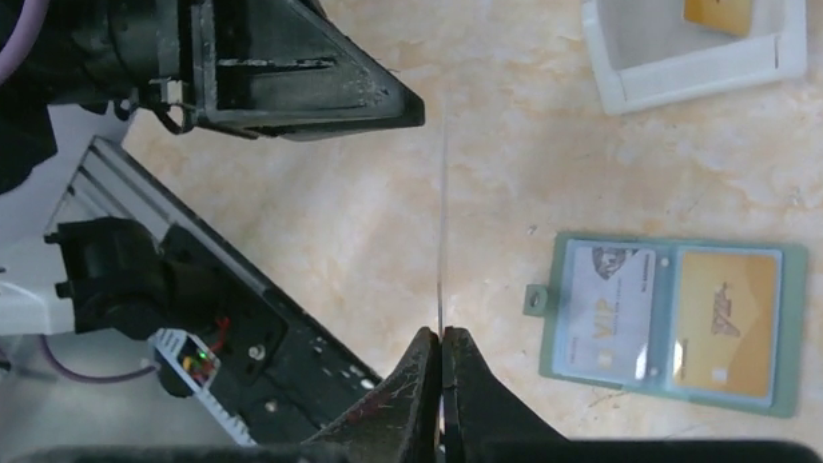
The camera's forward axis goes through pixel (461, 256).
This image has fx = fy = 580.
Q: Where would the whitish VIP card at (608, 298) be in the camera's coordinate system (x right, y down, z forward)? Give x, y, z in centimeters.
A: (9.9, 2.8, 39.0)
